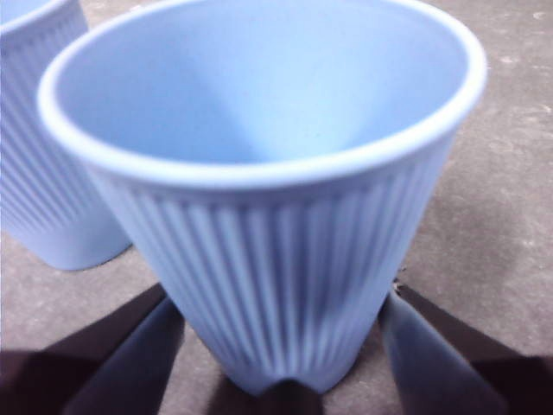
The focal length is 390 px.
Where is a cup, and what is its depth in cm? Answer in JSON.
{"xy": [263, 140], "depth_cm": 11.6}
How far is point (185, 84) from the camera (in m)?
0.10
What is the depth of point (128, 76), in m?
0.09
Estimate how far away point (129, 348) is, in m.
0.09
